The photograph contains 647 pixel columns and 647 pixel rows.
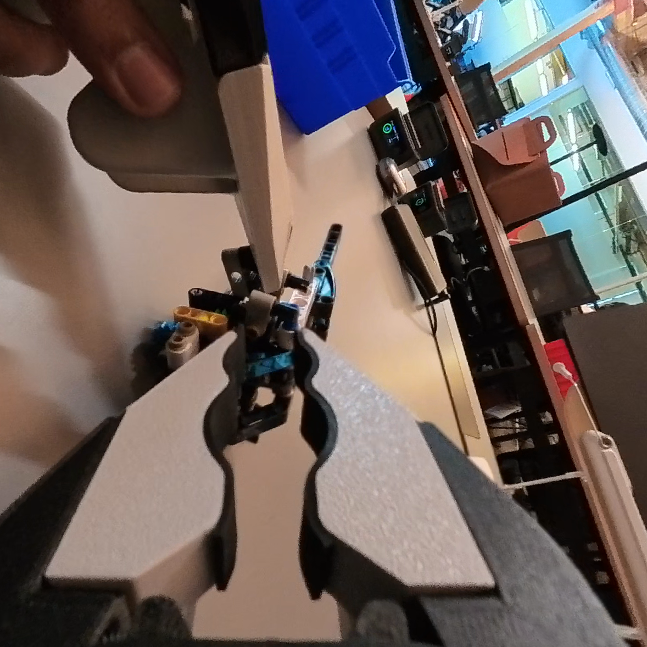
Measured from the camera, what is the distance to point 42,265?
15.2cm

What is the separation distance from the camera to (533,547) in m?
0.069

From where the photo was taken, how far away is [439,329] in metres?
0.676

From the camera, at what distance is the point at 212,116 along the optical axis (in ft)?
0.431

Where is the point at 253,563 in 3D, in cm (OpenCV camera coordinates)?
(-3.2, 10.9, 18.5)

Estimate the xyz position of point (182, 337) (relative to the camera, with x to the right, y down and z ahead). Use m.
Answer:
(-0.053, 0.006, 0.161)

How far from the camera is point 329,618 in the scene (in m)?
0.217

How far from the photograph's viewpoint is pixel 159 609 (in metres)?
0.053

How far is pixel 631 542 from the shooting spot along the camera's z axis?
1.309 feet

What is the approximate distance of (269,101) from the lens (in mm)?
128

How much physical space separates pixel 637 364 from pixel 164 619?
53.5 cm

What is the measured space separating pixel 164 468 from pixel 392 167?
2.118 ft

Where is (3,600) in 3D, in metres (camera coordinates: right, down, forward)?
(-0.044, 0.038, 0.052)

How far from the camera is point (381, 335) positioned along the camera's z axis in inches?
17.74
